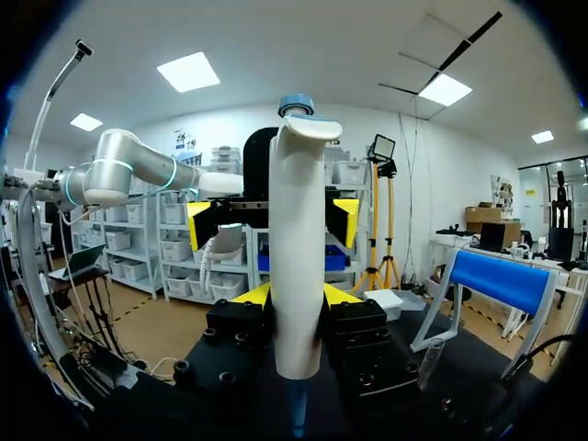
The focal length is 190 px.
The depth of the point at (395, 270) exceeds that of the point at (393, 312) by 1.45 m.
The range from the camera to the point at (184, 241) is 1.94 m.
From the point at (395, 270) to the point at (197, 106) it is 3.40 m.
Between the point at (197, 106) and the point at (340, 74), the one closer to the camera is the point at (340, 74).
The z-distance from the camera to the point at (355, 262) is 1.97 m.
Along the camera's viewing axis, the point at (183, 89) is 1.69 m out.
